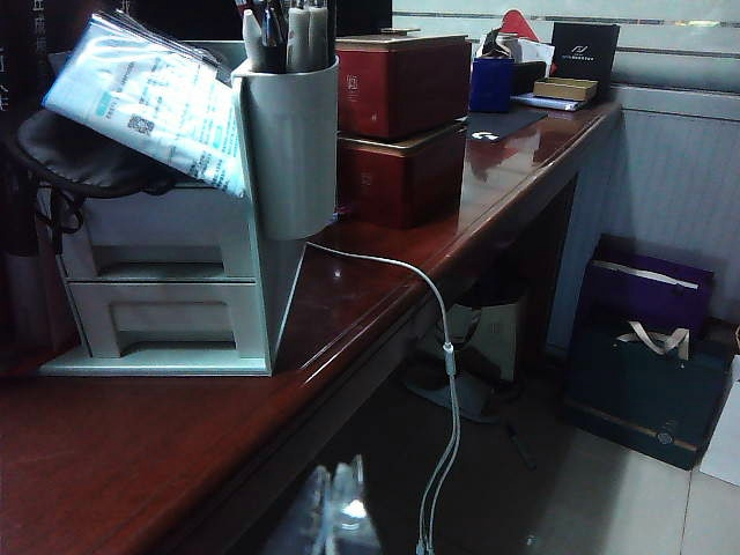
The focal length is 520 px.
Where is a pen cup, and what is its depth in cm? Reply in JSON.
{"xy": [290, 139], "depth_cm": 29.1}
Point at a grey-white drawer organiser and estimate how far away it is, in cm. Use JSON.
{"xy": [175, 279], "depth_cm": 32.8}
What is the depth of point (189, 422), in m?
0.315
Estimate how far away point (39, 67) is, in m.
0.291
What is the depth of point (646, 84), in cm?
127.6
